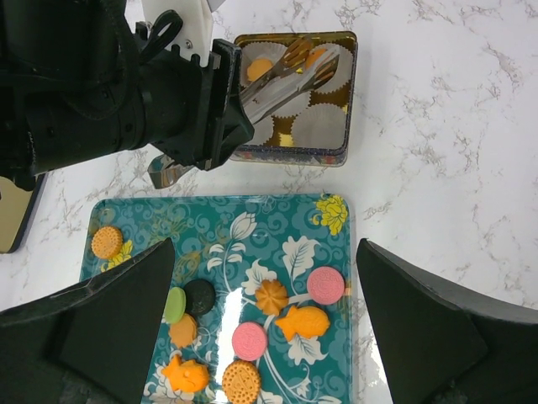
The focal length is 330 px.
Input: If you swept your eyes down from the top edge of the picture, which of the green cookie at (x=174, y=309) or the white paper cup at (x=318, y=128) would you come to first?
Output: the white paper cup
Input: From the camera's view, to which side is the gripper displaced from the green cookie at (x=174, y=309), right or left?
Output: right
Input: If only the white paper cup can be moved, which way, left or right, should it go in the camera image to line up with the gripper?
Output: left
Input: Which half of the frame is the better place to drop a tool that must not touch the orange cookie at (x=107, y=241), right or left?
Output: right
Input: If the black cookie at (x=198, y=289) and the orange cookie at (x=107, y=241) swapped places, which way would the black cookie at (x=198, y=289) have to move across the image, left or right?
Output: left
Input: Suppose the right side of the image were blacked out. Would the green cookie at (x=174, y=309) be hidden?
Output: no
